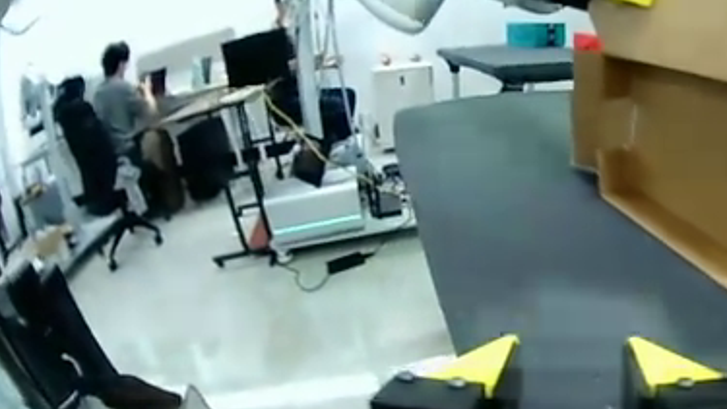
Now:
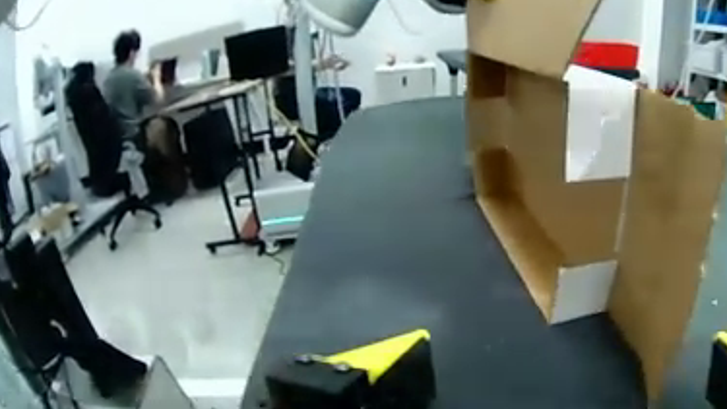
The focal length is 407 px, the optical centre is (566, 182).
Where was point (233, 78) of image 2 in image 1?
[232, 85]
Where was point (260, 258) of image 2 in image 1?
[272, 269]
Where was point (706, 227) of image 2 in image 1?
out of view
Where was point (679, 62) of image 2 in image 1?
hidden
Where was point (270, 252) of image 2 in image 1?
[282, 262]
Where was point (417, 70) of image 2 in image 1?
[415, 69]
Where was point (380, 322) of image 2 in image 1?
[596, 325]
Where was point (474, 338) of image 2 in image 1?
[690, 322]
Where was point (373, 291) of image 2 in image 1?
[565, 296]
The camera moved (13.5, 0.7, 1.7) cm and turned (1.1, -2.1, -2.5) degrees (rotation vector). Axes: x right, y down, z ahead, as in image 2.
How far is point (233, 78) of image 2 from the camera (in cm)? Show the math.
In image 1: (232, 85)
Lens distortion: too large to triangulate
Depth ~ 145.3 cm
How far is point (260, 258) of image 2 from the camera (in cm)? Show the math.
In image 1: (272, 269)
Lens distortion: too large to triangulate
Depth ~ 143.4 cm
